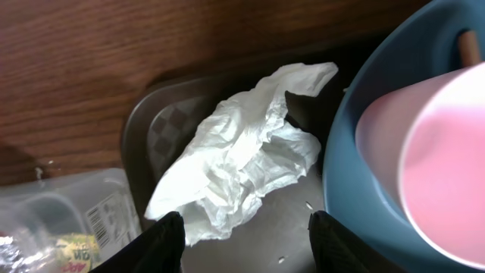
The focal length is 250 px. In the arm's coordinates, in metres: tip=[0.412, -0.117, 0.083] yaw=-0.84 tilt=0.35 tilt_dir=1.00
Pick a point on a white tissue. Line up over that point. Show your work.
White tissue: pixel (248, 155)
Spot straight below the gripper: (252, 176)
Offset right in the image ≈ -0.003 m
Offset up in the image ≈ 0.013 m
Image right, in the arm's axes = (cos(yaw), sin(yaw)) = (cos(-0.84), sin(-0.84)) = (0.667, -0.745)
Image up, in the arm's axes = (-sin(yaw), cos(yaw)) = (0.745, 0.667)
Move = offset right × image right + offset up × image up = -0.003 × (0.667, -0.745) + 0.013 × (0.745, 0.667) = (0.008, 0.011) m
Target = tip + move = (0.412, -0.117) + (0.008, 0.011) = (0.420, -0.106) m
Distance to move = √(0.008² + 0.011²) = 0.014 m
Lined up already (within 0.02 m)? 0.014 < 0.02, so yes
